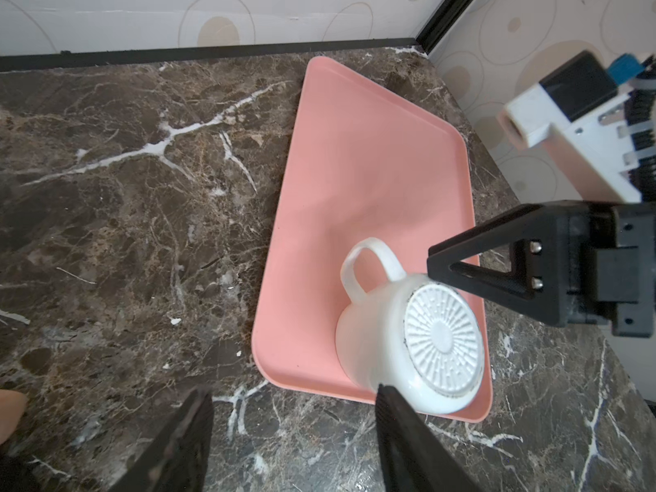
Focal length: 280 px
1. Which way along the left-right axis of the frame is the hand from the mug at x=407, y=341?
left
2. If the robot picked up the tray at x=352, y=170 and set it down at the mug at x=407, y=341, would the object move farther from the camera or closer to the camera?
closer
3. Answer right or left: which side of the gripper is the tray at x=352, y=170 on in the image?
right
4. Compared to the mug at x=407, y=341, which way vertically is the tray at x=352, y=170 in the image, down or up?
up
